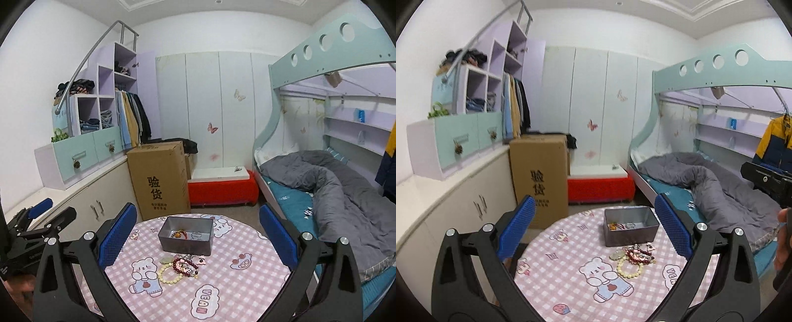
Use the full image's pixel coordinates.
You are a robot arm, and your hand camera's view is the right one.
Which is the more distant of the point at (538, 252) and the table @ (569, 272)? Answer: point at (538, 252)
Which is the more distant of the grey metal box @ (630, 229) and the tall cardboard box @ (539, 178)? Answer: tall cardboard box
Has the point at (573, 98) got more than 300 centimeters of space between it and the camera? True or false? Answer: false
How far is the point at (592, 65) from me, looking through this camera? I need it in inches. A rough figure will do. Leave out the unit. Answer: 63
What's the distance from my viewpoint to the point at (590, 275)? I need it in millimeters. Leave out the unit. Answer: 264
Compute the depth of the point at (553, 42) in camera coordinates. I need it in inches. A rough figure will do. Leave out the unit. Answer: 57
